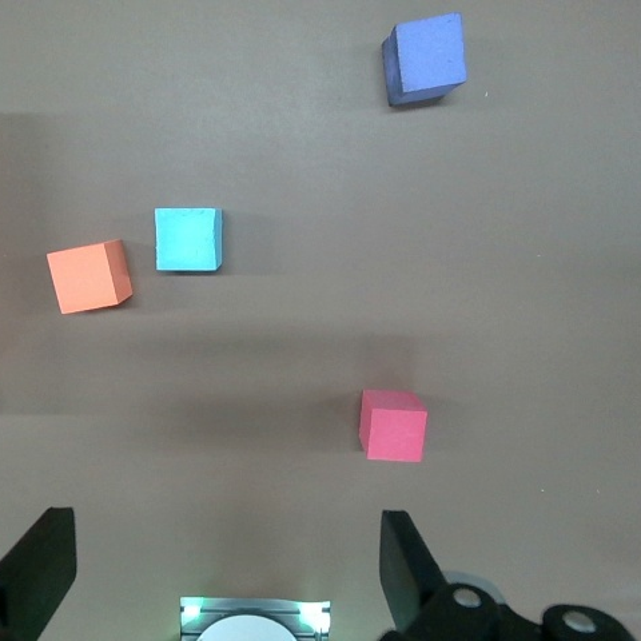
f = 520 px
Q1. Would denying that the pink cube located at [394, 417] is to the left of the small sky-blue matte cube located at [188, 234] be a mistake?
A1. no

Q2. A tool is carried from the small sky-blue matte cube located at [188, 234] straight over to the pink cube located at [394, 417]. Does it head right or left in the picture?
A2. right

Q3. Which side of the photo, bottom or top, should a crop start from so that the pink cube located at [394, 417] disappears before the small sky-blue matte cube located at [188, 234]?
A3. bottom

